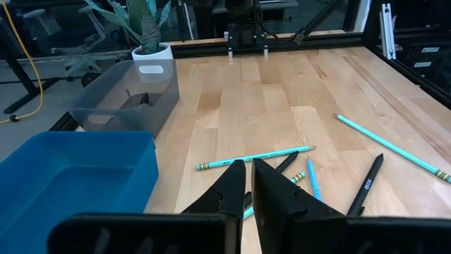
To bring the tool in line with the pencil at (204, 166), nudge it left.
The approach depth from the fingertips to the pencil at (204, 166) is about 20.9 cm.
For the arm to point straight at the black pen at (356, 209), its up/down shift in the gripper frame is 12.5 cm down.
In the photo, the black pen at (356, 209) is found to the right of the gripper.
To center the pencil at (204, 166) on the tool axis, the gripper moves 4.5 cm left and 11.5 cm down.
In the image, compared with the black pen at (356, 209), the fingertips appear higher.
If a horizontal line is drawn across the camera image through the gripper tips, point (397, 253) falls below it.
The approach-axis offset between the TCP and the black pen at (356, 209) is 12.4 cm.
